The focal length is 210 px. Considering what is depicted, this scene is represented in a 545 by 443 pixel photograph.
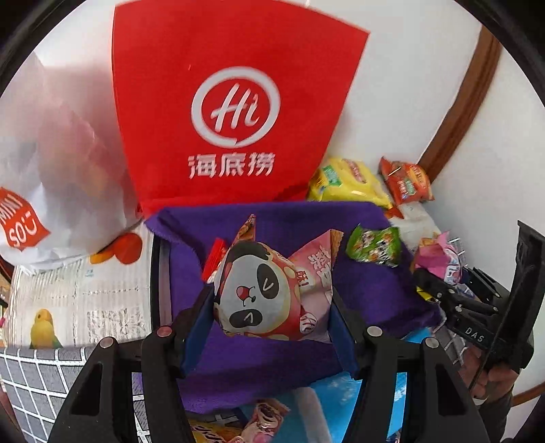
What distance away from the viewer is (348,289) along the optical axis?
0.245 meters

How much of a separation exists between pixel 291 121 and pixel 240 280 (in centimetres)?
17.5

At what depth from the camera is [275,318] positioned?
3.40 inches

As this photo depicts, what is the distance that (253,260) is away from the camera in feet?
0.304

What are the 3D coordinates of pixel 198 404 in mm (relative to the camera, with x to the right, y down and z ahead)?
(-53, 128, 116)

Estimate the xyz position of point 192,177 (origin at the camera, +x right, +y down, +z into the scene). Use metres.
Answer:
(-0.083, -0.065, 0.213)

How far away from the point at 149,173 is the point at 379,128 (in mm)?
432

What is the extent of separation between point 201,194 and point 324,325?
0.657ft

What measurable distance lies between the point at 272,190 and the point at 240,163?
0.195 feet

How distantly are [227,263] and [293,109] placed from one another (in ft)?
0.553

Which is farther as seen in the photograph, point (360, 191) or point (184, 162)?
point (360, 191)

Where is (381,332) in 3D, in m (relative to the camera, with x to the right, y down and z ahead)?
(0.045, 0.038, 0.068)

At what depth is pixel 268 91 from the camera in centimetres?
15.9

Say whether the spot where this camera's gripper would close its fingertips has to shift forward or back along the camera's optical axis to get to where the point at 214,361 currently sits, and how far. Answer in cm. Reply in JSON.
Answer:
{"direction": "forward", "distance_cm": 3.6}

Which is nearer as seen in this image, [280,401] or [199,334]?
[199,334]

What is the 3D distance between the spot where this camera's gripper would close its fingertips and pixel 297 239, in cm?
15.4

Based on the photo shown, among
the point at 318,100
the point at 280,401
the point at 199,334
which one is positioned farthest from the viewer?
the point at 318,100

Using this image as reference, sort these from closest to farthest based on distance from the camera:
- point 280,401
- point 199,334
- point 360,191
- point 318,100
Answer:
point 199,334, point 280,401, point 318,100, point 360,191

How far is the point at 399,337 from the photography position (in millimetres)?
176

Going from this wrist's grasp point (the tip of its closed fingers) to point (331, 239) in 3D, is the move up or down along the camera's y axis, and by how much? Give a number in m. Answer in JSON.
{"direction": "up", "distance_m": 0.034}

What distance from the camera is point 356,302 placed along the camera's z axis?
0.235m

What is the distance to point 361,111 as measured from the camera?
31.6 cm

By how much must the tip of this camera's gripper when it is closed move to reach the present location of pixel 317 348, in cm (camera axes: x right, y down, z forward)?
(5.1, 8.0, 5.9)

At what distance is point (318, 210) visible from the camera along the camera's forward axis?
290 mm

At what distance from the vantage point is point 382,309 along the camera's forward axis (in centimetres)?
23.1

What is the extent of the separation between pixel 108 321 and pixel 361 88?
0.498 m

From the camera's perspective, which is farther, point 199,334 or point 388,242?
point 388,242
